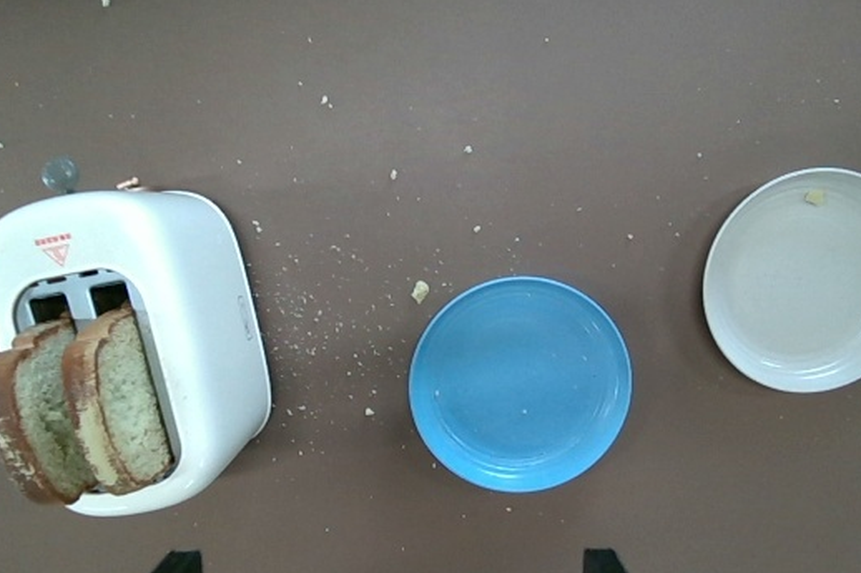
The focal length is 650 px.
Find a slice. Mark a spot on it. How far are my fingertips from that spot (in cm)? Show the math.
Where the fingertips would meet: at (395, 562), depth ≈ 16.4 cm
Slice: at (25, 411), depth ≈ 36.9 cm
Ahead = object depth - fingertip depth = 36.9 - 16.4 = 20.5 cm
Right of the fingertips ≈ -22.7 cm
Down from the fingertips ≈ -0.9 cm
Total distance = sqrt(ahead^2 + right^2 + down^2) = sqrt(20.5^2 + (-22.7)^2 + (-0.9)^2) = 30.6 cm
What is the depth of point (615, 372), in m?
0.581
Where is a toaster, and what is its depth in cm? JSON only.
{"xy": [85, 253], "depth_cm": 41.5}
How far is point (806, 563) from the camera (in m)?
0.627
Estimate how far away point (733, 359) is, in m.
0.574
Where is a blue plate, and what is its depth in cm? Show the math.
Location: (521, 382)
Opposite edges: (409, 384), (630, 384)
Apparent size = 630 - 409 = 221 px
Actual size ≈ 19.8 cm
Depth = focal length * actual size / apparent size = 650 * 19.8 / 221 = 58.2 cm
